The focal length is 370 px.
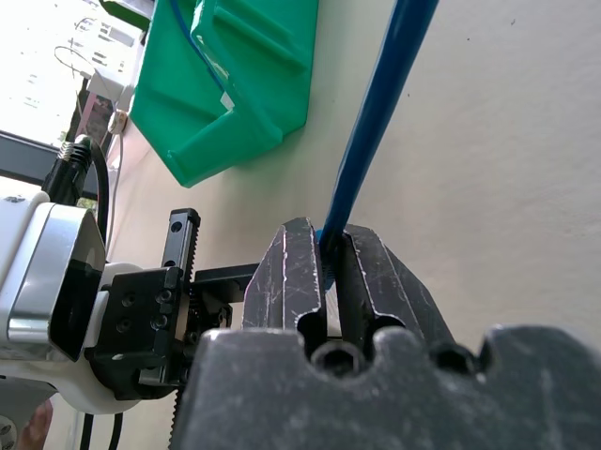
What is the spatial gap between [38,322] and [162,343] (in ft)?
0.156

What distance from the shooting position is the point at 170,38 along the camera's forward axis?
0.272m

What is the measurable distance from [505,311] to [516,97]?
7.2 centimetres

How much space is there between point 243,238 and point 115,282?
10.8 centimetres

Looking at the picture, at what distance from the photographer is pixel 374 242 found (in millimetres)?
87

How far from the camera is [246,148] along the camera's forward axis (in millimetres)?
210

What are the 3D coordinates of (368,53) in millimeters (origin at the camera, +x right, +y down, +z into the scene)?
(40, -90, 194)

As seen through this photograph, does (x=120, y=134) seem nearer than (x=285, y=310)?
No

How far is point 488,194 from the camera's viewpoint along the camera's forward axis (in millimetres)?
125

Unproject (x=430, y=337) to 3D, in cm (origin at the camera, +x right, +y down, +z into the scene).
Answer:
(2.4, 1.9, 6.3)

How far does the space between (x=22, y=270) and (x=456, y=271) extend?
13.2 cm

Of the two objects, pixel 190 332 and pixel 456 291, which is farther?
pixel 190 332

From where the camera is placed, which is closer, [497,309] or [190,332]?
[497,309]

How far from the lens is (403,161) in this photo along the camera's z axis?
158 mm

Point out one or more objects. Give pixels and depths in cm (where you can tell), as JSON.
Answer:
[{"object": "bin", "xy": [235, 84], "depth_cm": 18.2}, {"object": "cable", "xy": [376, 102]}]

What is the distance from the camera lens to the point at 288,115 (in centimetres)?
20.8

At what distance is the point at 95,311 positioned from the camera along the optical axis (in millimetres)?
144

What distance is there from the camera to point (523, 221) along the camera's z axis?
4.48 inches
